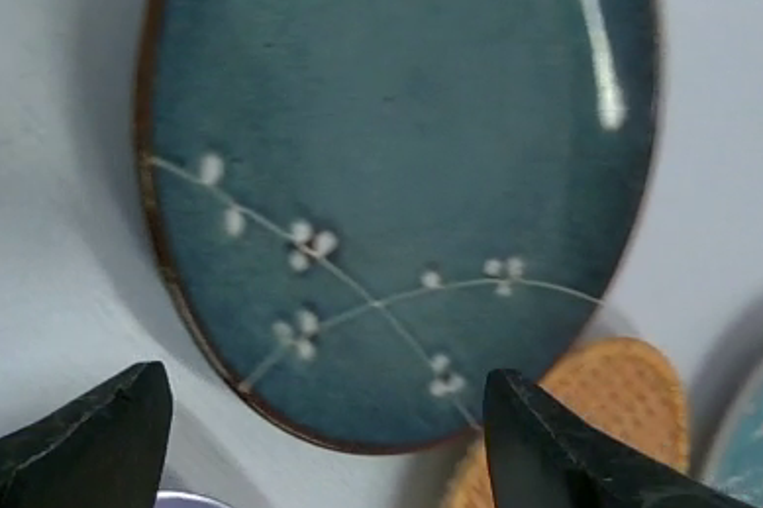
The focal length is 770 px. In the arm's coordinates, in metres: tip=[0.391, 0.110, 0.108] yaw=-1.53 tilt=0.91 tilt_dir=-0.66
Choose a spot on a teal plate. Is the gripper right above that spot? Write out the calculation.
Teal plate: at (405, 114)
Spot straight below the gripper: (135, 301)
Gap right in the picture ≈ 0.089 m
Gap up in the picture ≈ 0.050 m
Picture right, in the arm's axes = (cos(yaw), sin(yaw)) = (cos(-1.53), sin(-1.53)) = (0.041, -0.999)
Picture up, in the arm's axes = (-sin(yaw), cos(yaw)) = (0.999, 0.041)
Move = gap right × picture right + gap up × picture up = 0.089 × (0.041, -0.999) + 0.050 × (0.999, 0.041) = (0.054, -0.087) m
Goal = tip + move = (0.391, 0.110) + (0.054, -0.087) = (0.445, 0.023) m
Distance to move = √(0.054² + (-0.087)²) = 0.102 m
Lined up (within 0.02 m)? 0.102 ≥ 0.02, so no
